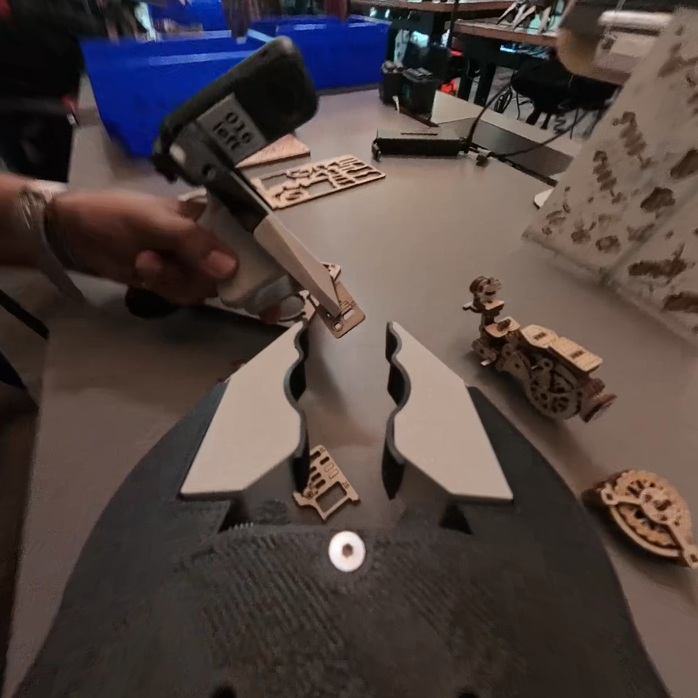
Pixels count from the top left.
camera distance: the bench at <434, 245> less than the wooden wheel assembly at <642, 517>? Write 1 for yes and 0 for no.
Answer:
0
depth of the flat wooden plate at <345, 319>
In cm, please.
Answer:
16.9 cm.
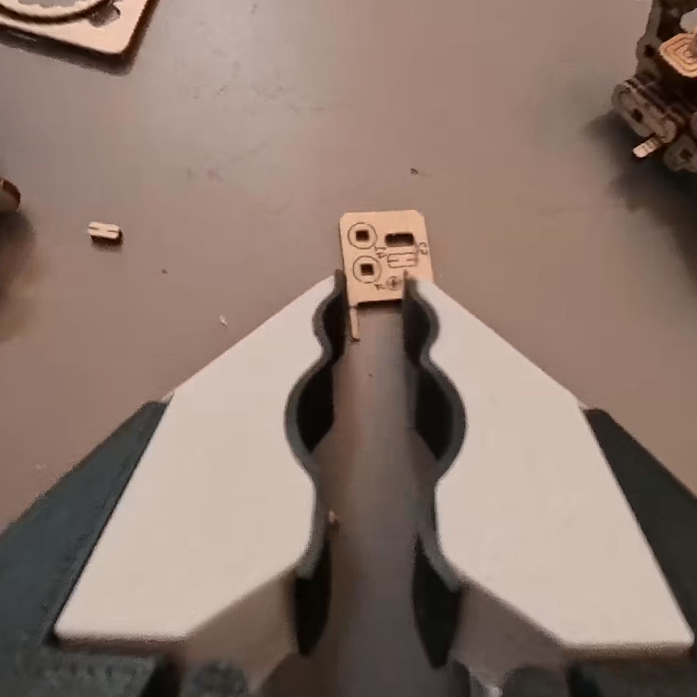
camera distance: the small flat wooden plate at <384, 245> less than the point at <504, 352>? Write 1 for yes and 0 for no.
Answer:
0
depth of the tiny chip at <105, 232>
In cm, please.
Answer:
15.3 cm.
